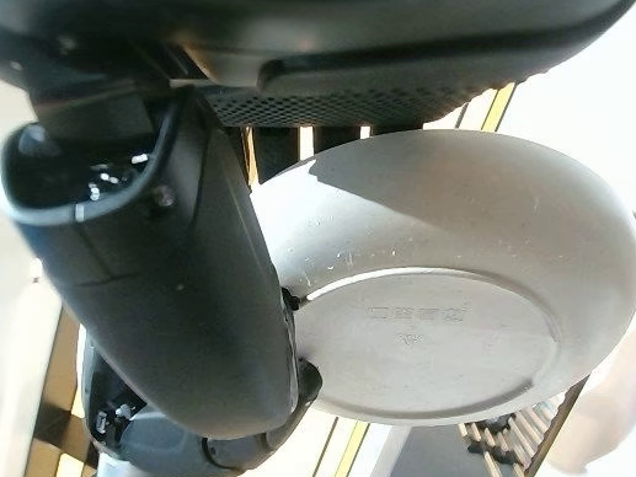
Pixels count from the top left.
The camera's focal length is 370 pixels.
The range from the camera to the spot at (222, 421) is 8.4 centimeters.
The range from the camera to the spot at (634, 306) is 13.6 centimeters.
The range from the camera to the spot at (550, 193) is 11.0 centimeters.
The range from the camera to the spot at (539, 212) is 11.4 centimeters.
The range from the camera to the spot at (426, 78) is 6.5 centimeters.
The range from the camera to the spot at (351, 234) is 11.4 centimeters.
